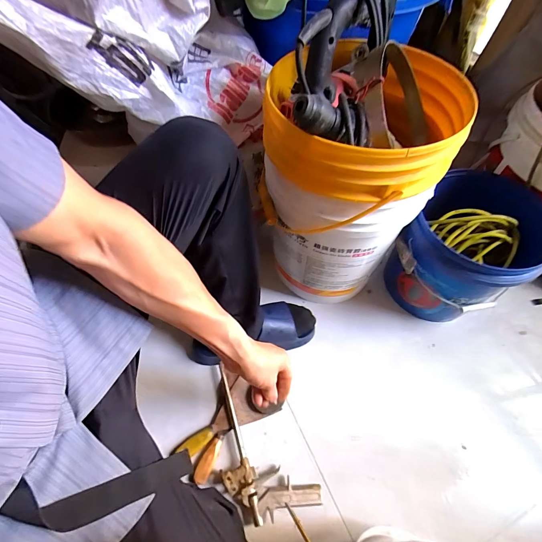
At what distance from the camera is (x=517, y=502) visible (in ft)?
1.90

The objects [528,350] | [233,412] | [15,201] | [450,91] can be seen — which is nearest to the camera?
[15,201]

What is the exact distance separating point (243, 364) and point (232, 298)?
0.15 meters

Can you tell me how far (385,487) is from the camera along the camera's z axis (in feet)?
1.95

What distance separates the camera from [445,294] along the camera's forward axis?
0.65 m

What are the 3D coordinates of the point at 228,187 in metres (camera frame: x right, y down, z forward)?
(-0.057, -0.112, 0.412)

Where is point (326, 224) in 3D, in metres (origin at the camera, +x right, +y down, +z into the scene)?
(0.091, -0.076, 0.507)

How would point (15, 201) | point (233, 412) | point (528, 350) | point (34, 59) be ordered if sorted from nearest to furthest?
point (15, 201) → point (34, 59) → point (233, 412) → point (528, 350)

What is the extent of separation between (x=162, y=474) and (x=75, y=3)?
0.58 meters

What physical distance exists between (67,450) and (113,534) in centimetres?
11.1

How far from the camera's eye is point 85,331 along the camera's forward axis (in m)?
0.38

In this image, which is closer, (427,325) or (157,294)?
(157,294)

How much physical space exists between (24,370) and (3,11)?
1.264ft

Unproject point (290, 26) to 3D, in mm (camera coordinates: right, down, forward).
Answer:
(38, -492, 624)

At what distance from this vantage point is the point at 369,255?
606mm

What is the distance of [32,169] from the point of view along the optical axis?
22.1 cm

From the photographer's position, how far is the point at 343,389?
2.306 feet

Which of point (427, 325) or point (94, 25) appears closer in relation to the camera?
point (94, 25)

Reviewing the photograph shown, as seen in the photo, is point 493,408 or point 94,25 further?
point 493,408

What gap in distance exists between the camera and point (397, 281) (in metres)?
0.73

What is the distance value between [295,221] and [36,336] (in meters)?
0.40

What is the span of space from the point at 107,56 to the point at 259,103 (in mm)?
301

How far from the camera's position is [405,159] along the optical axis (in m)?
0.40
